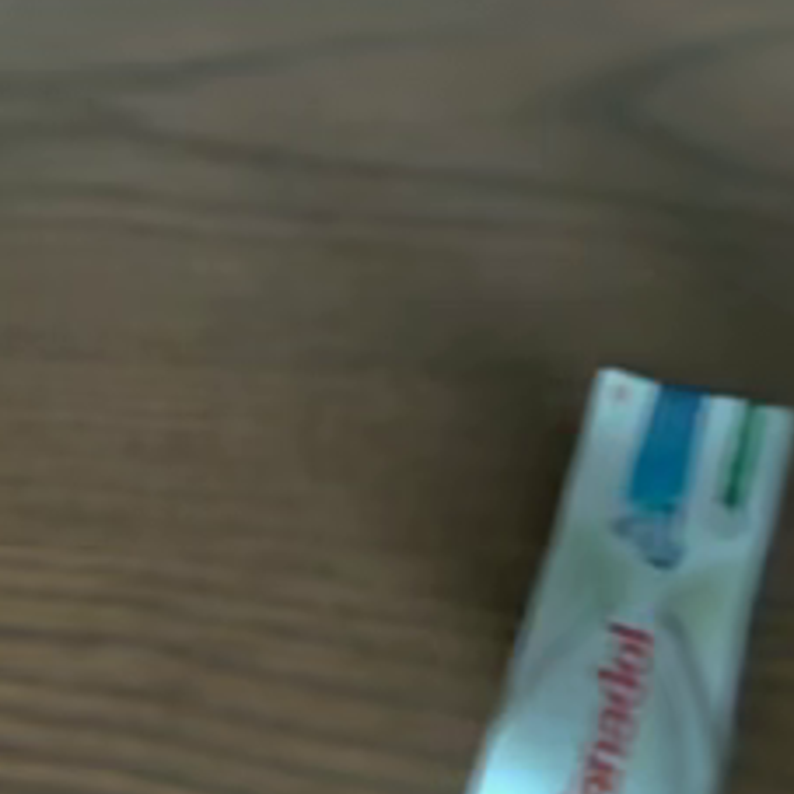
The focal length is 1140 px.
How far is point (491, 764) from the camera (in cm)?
25.9
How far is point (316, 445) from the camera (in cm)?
34.5
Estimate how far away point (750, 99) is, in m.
0.385
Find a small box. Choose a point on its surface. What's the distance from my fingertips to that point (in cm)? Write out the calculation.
Where the fingertips would meet: pixel (428, 684), depth ≈ 9.5 cm
Small box: pixel (596, 781), depth ≈ 25.2 cm
Forward = object depth - fingertip depth = 25.2 - 9.5 = 15.7 cm
Right of the fingertips ≈ 3.6 cm
Down from the fingertips ≈ 7.7 cm
Straight-line distance = sqrt(forward^2 + right^2 + down^2) = sqrt(15.7^2 + 3.6^2 + 7.7^2) = 17.9 cm
